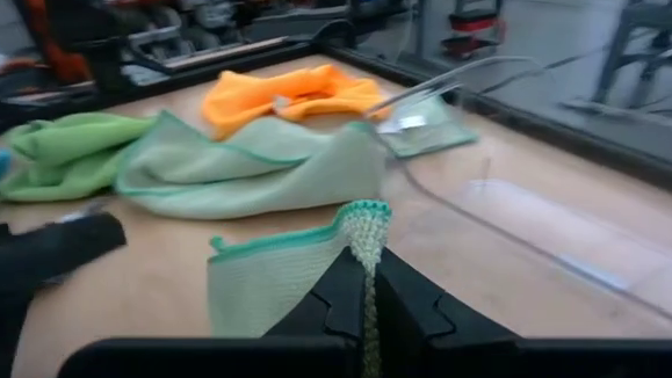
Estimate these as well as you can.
- Which one is closer to the lens, point (479, 92) or point (15, 215), in this image?
- Point (15, 215)
- Is point (132, 176) less than 0.18 m away from where the picture was taken? Write 1 for yes and 0 for no.
- 0
- Give me the depth of point (23, 256). (in meters)
- 0.152 m
- Compute the depth of point (172, 37) in camera coordinates. (in meters)
- 2.055 m
- Could you estimate how far point (313, 169) is from the camera in meters?
- 0.307 m
- Camera distance of point (206, 117) in meters?
- 0.413 m
